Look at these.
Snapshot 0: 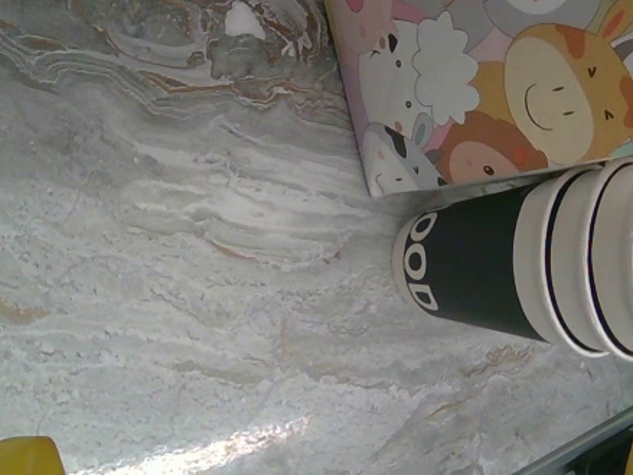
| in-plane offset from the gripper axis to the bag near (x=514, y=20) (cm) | right by 6.2, up by 5.9 |
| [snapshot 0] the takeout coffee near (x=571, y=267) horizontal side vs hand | right |
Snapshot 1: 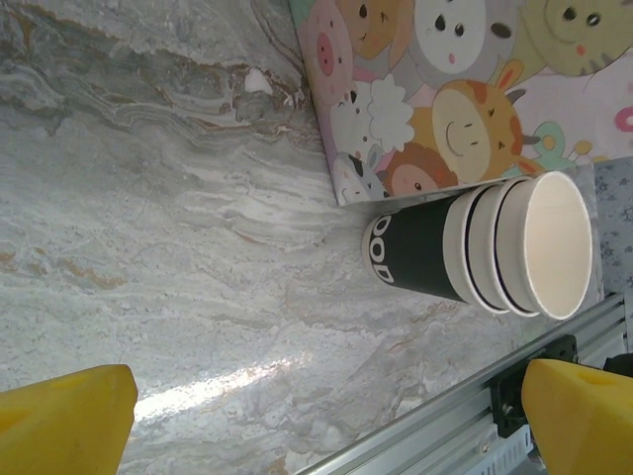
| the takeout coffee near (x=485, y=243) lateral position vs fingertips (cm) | right by 9.1 |
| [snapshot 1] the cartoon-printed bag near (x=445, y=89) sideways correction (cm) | right by 6.2 |
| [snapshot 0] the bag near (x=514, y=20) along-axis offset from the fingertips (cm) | 15.1 |
